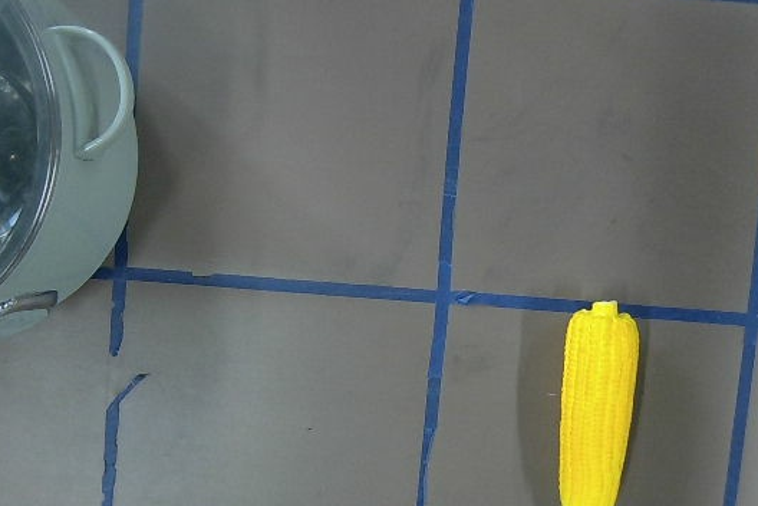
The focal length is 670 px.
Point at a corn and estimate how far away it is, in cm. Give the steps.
Pixel: (602, 337)
Opposite edges: (561, 426), (628, 430)
Span in pixels = √((628 − 561)² + (430 − 426)²) = 67 px
Real span ≈ 4.6 cm
Depth = focal length × real span / span in pixels = 670 × 4.6 / 67 = 46.0 cm
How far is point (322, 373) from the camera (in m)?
0.50
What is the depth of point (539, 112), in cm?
48.8
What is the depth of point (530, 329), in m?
0.50
